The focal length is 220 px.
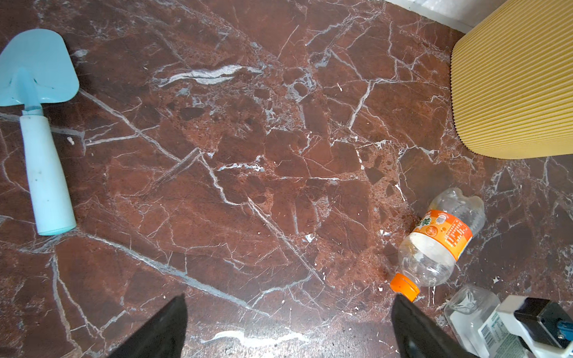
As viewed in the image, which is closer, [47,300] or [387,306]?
[47,300]

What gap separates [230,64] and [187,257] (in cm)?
22.5

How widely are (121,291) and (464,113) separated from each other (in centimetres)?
51.1

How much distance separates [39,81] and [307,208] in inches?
11.54

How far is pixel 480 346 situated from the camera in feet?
0.92

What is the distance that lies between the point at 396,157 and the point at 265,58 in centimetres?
23.0

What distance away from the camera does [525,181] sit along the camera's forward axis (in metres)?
0.39

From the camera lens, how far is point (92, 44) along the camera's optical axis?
0.25 metres

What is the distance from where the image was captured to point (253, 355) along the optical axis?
0.25 metres

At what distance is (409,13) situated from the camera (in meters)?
0.36

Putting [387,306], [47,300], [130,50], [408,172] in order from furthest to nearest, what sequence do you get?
1. [408,172]
2. [387,306]
3. [130,50]
4. [47,300]

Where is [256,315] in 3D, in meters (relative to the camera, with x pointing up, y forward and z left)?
(-0.151, 0.257, 0.035)

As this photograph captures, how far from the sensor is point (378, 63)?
339 mm

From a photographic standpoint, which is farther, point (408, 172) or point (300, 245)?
point (408, 172)

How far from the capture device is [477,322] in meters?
0.29

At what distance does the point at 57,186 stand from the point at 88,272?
0.279 feet

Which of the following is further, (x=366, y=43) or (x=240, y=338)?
(x=366, y=43)

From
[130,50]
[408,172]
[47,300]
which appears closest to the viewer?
[47,300]

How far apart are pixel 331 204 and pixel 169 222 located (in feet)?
0.65

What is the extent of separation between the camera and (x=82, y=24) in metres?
0.25

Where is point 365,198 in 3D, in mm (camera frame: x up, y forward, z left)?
(-26, 308, -111)

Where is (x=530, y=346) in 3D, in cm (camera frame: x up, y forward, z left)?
(-16.2, 22.1, -25.4)

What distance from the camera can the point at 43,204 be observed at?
201mm
